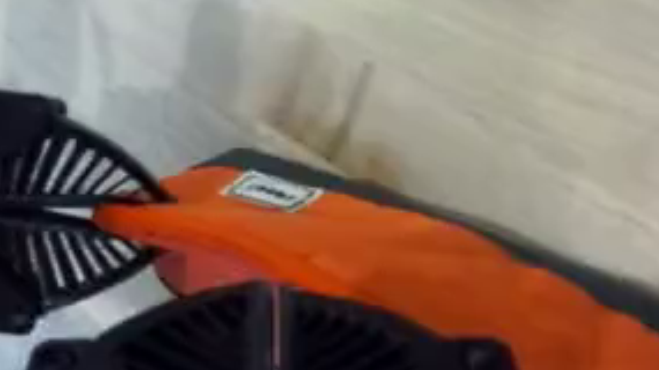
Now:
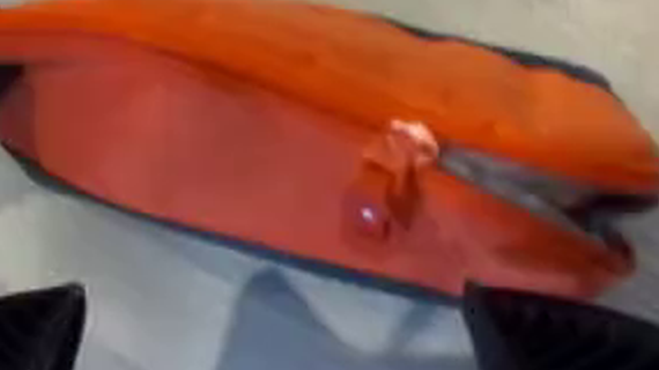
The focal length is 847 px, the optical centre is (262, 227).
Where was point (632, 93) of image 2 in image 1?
out of view
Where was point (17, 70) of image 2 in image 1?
[172, 250]
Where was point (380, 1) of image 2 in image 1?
[492, 201]
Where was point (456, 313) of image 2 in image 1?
out of view
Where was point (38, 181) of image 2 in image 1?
[187, 298]
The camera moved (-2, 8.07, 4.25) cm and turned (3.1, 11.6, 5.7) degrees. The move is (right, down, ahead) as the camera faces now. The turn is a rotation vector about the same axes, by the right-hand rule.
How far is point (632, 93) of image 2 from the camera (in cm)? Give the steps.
Same point in image 1: out of view, so can't triangulate
Depth by eye ≈ 26.3 cm
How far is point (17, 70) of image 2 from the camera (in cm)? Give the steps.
Same point in image 1: (172, 250)
Lens distortion: small
Corrected for the turn = (172, 250) rotated by (-3.1, -11.6, -5.7) degrees = (-3, 316)
Parallax in y = 316 - 70 = 246 px
Pixels from centre = 316 - 227 = 89 px
Depth = (focal length × move down - pixels from centre × move ahead) / parallax = (847 × 8.07 - 89 × 4.25) / 246 = (6835.29 - 378.25) / 246 = 6457.04 / 246 = 26.2 cm
